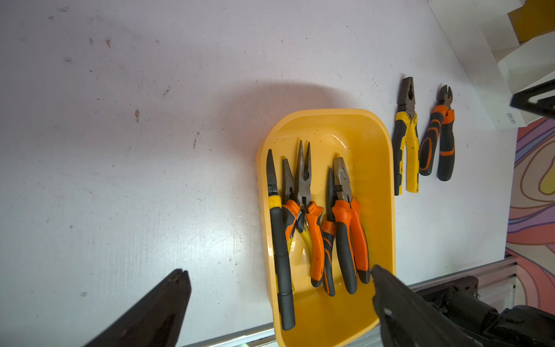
The forward distance from the fingertips along the tool axis to the shallow yellow tray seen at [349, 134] is 191 millimetres.
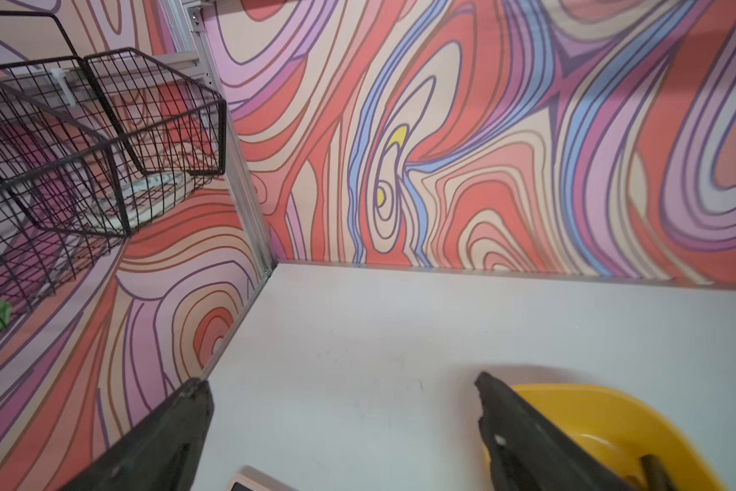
The forward distance from the fingertips along the tool axis to the shallow yellow tray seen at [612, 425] is 114 millimetres.
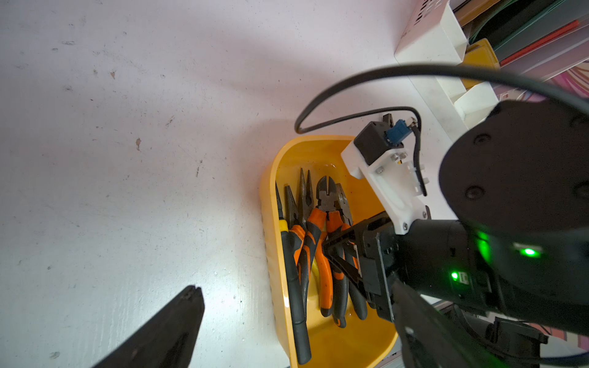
The forward distance from the fingertips along the tool axis to the shallow yellow tray seen at [356, 345] is 75 millimetres.
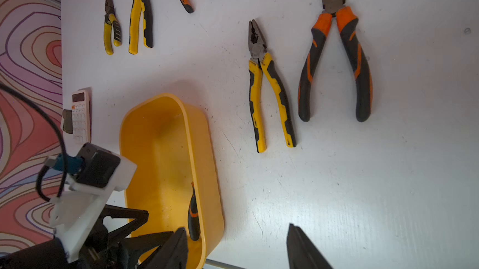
The forward distance from the fingertips along the tool axis to the shallow yellow tray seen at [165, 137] is 257 millimetres.
